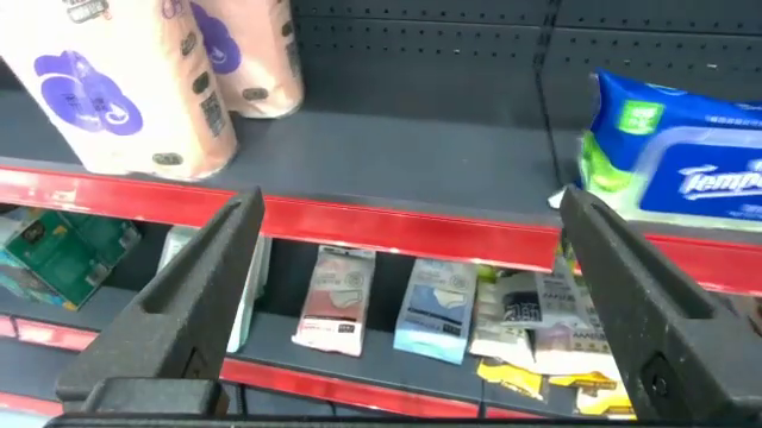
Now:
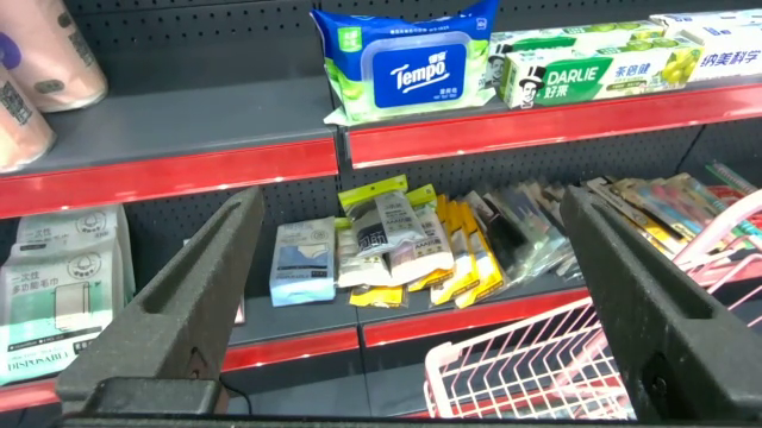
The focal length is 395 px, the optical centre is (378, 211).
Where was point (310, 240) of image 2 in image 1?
[448, 285]
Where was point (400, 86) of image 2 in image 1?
[688, 190]
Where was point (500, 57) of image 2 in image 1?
out of view
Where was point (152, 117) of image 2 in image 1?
[345, 146]
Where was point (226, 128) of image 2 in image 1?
[427, 184]
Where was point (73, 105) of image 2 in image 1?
[269, 114]
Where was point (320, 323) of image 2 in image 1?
[440, 386]
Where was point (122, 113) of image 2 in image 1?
[314, 134]
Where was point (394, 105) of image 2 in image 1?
[665, 210]
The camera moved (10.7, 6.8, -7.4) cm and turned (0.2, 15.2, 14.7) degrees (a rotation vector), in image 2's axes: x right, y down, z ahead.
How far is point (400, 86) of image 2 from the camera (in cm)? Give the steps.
Match in image 1: (688, 190)
Lens distortion: small
Corrected for the turn = (688, 190) rotated by (-0.2, -15.2, -14.7) degrees = (534, 140)
Disparity in x = 534 − 400 = 134 px
Pixels from centre = 534 − 378 = 156 px
Depth = (focal length × move right − pixels from centre × move ahead) ÷ disparity = (395 × 10.7 − 156 × (-7.4)) ÷ 134 = (4226.5 − (-1154.4)) ÷ 134 = 5380.9 ÷ 134 = 40.2 cm
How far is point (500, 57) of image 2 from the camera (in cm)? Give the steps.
Match in image 1: out of view, so can't triangulate
Estimated depth ≈ 45.7 cm
